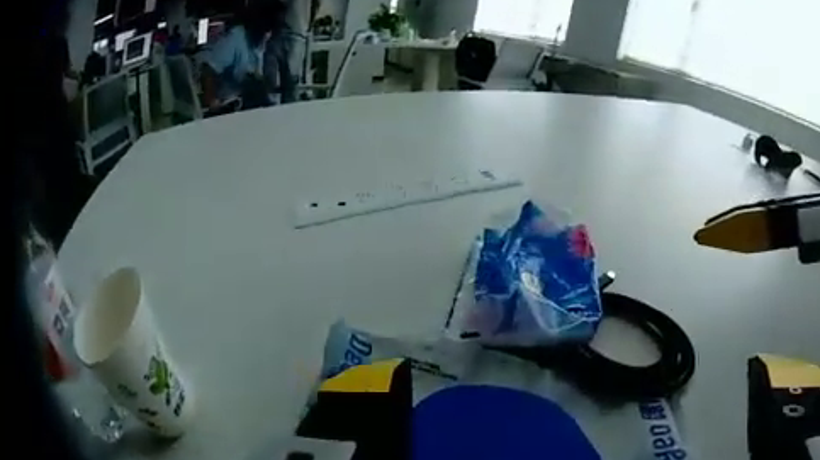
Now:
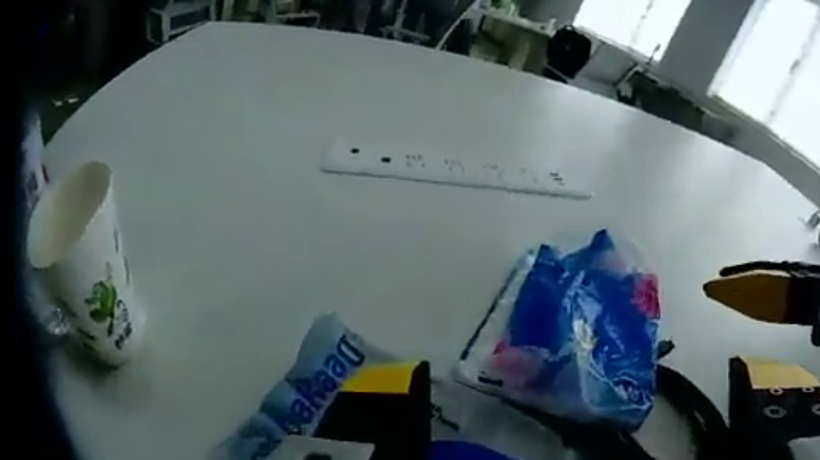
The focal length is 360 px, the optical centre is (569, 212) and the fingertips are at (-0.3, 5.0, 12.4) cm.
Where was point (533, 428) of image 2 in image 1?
[512, 361]
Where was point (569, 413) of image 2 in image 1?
[536, 342]
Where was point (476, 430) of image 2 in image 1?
[468, 374]
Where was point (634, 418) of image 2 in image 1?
[585, 330]
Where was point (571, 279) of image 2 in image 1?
[511, 245]
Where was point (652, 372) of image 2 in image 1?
[597, 296]
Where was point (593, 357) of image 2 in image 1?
[543, 296]
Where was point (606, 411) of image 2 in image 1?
[562, 331]
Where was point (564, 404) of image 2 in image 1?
[529, 336]
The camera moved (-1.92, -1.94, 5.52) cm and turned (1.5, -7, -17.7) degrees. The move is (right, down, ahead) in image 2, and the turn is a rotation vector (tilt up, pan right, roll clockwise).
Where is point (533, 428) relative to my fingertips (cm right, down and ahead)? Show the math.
In image 1: (512, 361)
Lens distortion: too large to triangulate
Estimated depth ≈ 15.1 cm
Right of the camera ≈ -1.7 cm
Down from the camera ≈ 10.5 cm
From the fingertips = (right, down, depth) - fingertips = (-1.7, 10.5, 15.1) - (-0.3, 5.0, 12.4) = (-1.4, 5.5, 2.7) cm
Between the fingers? no
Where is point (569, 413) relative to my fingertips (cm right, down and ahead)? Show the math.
In image 1: (536, 342)
Lens distortion: too large to triangulate
Estimated depth ≈ 15.5 cm
Right of the camera ≈ 0.0 cm
Down from the camera ≈ 9.7 cm
From the fingertips = (right, down, depth) - fingertips = (0.0, 9.7, 15.5) - (-0.3, 5.0, 12.4) = (0.3, 4.7, 3.1) cm
Between the fingers? no
